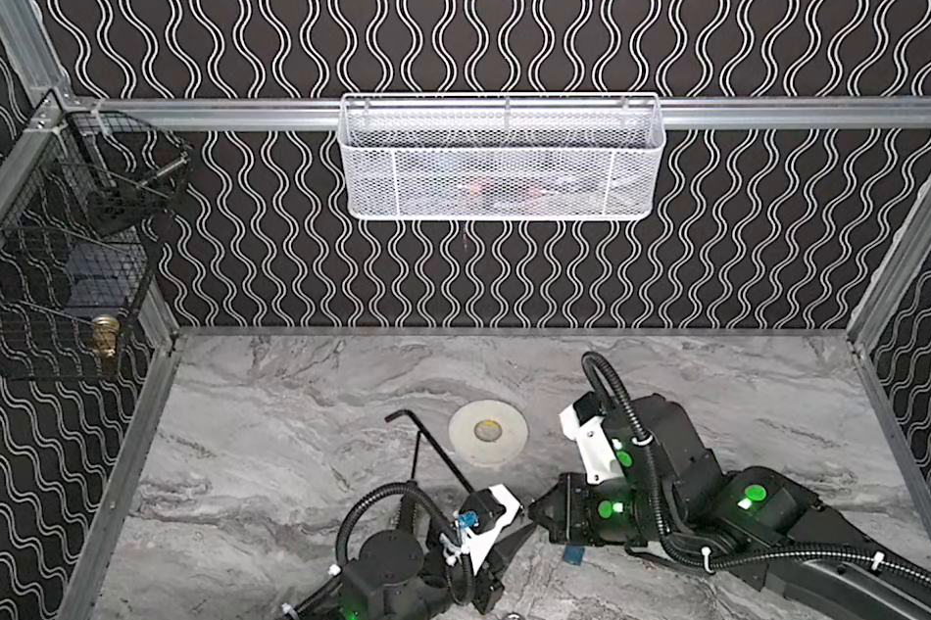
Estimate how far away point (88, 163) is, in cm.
97.6
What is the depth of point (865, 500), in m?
1.029
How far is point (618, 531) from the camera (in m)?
0.647
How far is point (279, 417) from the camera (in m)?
1.116
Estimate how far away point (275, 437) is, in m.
1.103
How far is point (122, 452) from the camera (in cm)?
113.5
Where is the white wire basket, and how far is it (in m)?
(537, 160), 0.617 m
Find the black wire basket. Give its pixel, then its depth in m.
(59, 287), 0.952 m
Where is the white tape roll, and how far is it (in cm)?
(489, 434), 108.8 cm
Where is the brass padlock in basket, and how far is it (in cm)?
(104, 325), 82.5 cm
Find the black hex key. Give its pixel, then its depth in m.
(405, 412), 1.117 m
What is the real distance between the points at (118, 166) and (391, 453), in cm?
54.7
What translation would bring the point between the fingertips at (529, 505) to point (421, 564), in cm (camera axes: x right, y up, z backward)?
-10.3, -3.3, 13.4
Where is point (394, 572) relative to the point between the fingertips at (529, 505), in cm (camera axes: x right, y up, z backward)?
-12.6, -3.9, 14.1
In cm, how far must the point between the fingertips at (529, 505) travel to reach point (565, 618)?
22.6
